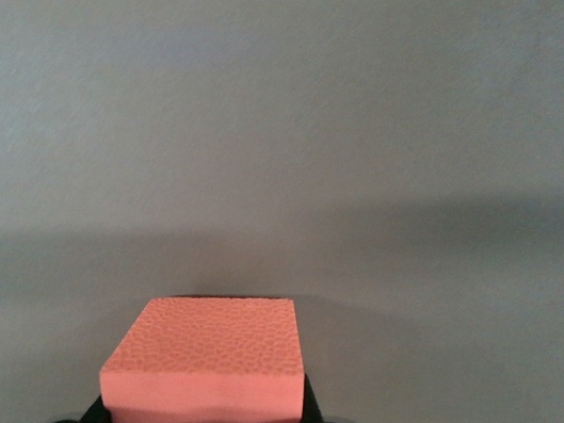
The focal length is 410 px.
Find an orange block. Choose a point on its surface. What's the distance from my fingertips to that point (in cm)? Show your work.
Where the fingertips would meet: at (211, 404), depth ≈ 16.4 cm
Orange block: at (203, 379), depth ≈ 11.6 cm
Forward = object depth - fingertip depth = 11.6 - 16.4 = -4.8 cm
Right of the fingertips ≈ 0.1 cm
Down from the fingertips ≈ -2.5 cm
Straight-line distance = sqrt(forward^2 + right^2 + down^2) = sqrt((-4.8)^2 + 0.1^2 + (-2.5)^2) = 5.4 cm
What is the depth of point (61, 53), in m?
0.17
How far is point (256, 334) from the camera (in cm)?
14.1
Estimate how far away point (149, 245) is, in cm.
18.0
